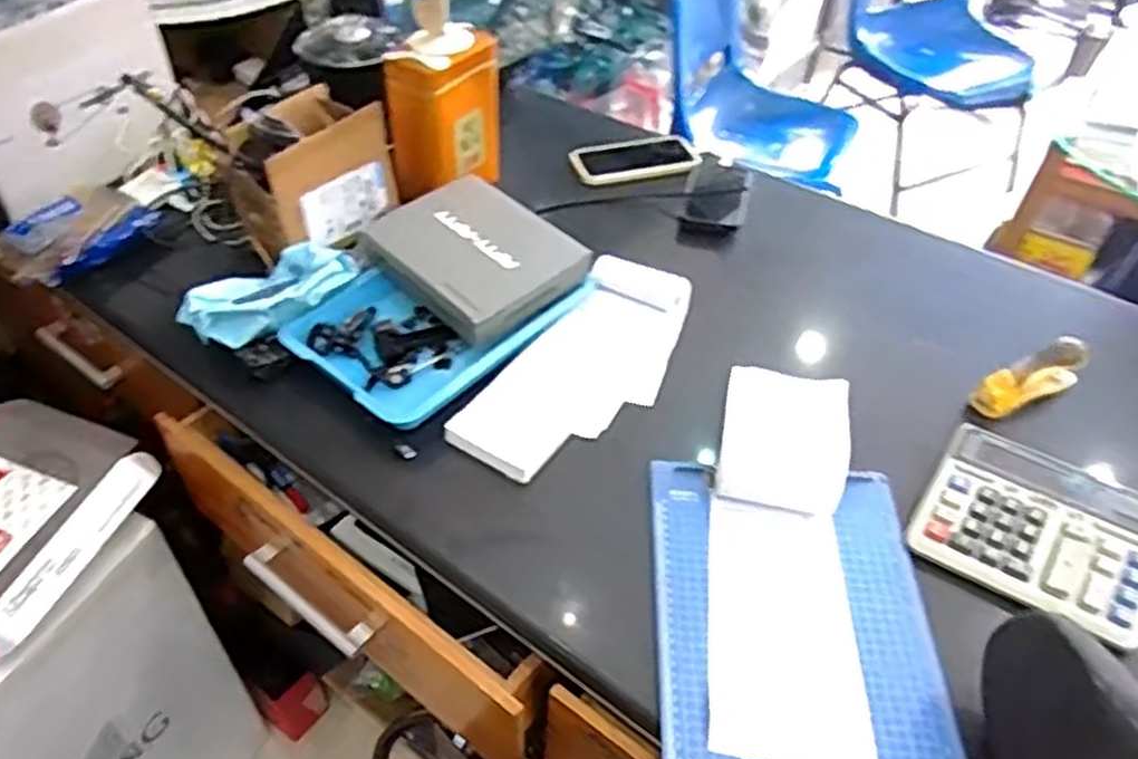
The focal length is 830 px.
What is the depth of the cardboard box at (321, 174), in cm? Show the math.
Edge pixels: (227, 187), (390, 148)
Physical size ≈ 21.7 cm
Size in the image = sqrt((390 - 227)^2 + (187 - 148)^2) = 168 px
Distance from the camera = focal length * physical size / size in the image = 830 * 21.7 / 168 = 107.2 cm
